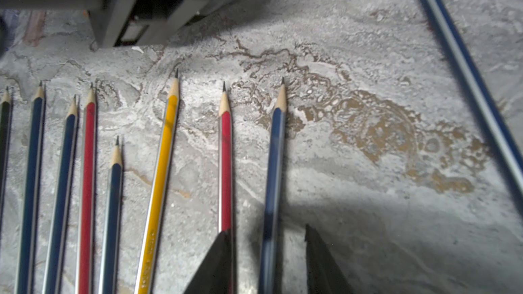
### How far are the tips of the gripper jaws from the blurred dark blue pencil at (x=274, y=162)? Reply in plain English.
34 mm, roughly.

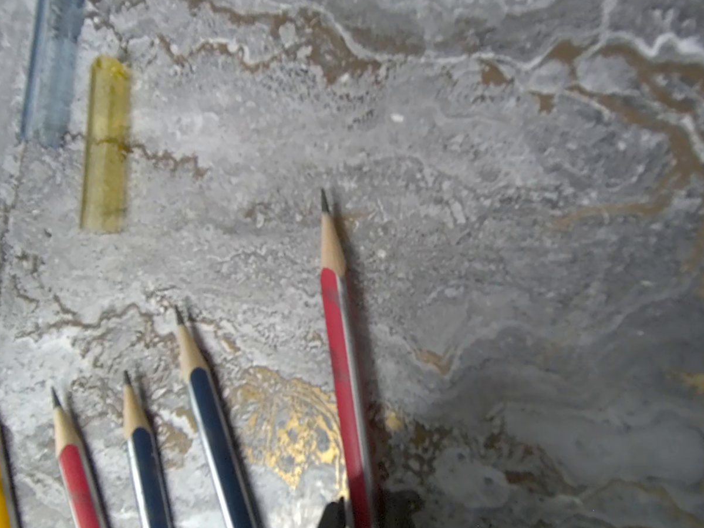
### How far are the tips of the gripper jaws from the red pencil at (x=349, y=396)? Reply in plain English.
30 mm, roughly.

